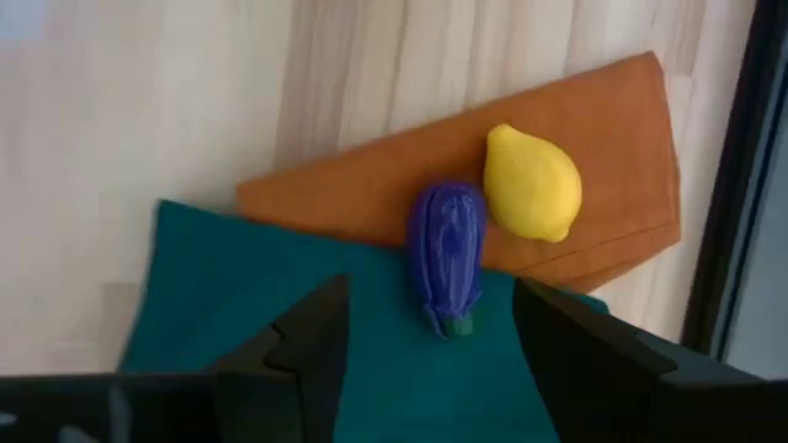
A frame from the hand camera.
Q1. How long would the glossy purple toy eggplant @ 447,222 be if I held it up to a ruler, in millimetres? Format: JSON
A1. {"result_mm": 71}

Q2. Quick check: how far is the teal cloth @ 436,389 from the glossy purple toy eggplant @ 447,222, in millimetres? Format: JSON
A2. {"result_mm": 89}

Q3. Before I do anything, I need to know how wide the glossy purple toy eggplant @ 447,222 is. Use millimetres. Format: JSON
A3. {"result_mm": 32}

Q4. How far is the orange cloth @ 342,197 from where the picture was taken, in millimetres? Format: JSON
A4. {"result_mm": 180}

